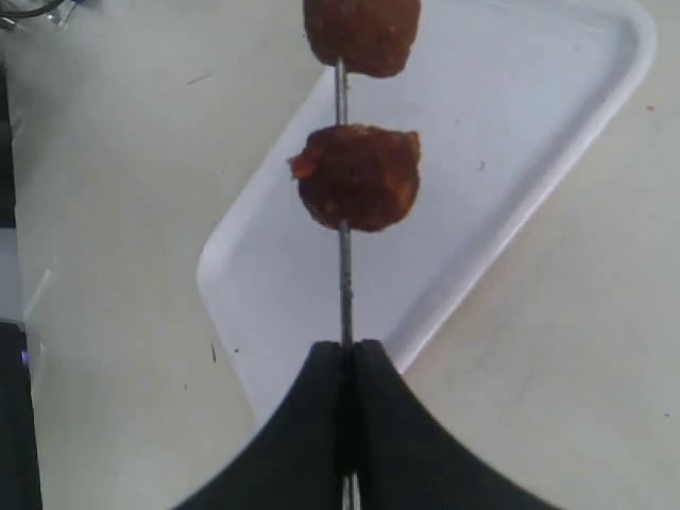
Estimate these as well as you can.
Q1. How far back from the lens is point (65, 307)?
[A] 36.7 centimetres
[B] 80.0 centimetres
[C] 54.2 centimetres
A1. C

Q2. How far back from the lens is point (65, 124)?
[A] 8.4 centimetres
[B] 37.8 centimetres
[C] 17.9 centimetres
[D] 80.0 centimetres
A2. D

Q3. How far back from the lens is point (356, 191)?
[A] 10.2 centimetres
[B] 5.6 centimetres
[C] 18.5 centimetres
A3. A

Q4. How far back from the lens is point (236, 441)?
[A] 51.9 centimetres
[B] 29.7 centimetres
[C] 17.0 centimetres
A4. B

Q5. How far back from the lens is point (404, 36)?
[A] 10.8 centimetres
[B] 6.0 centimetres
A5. A

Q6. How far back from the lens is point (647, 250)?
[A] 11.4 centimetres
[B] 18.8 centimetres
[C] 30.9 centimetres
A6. B

